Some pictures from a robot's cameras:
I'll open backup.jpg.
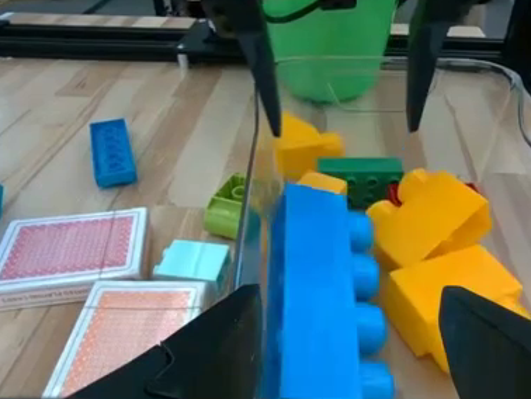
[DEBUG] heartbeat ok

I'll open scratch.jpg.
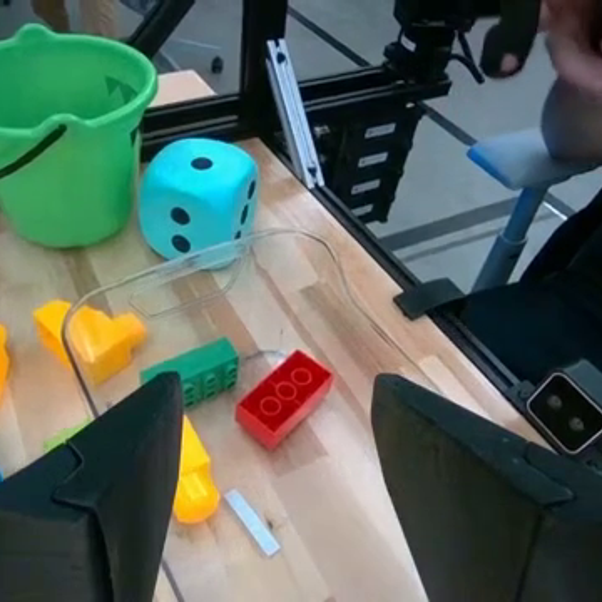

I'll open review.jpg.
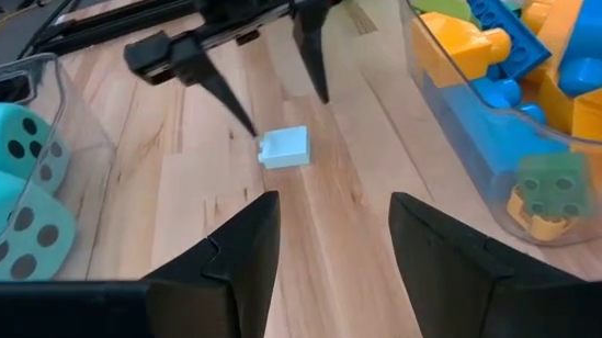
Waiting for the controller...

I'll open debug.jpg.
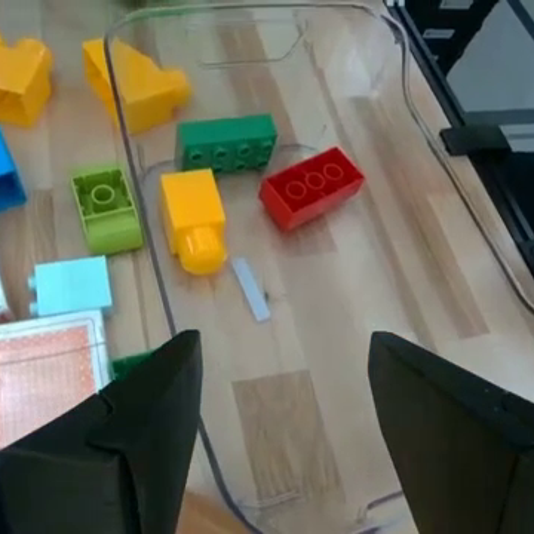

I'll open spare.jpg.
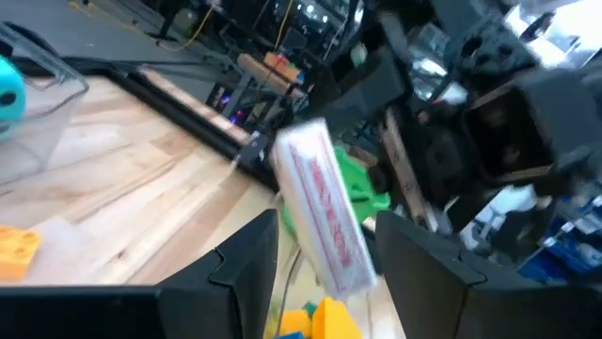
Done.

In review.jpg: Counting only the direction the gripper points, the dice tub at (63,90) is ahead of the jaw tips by 21.8 cm.
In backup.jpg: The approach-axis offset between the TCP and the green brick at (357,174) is 22.3 cm.
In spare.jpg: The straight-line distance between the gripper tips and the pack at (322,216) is 0.7 cm.
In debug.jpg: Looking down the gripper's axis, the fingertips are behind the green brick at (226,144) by 22.0 cm.
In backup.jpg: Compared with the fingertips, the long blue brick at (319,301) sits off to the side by 0.8 cm to the left.
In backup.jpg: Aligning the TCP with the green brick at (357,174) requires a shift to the right.
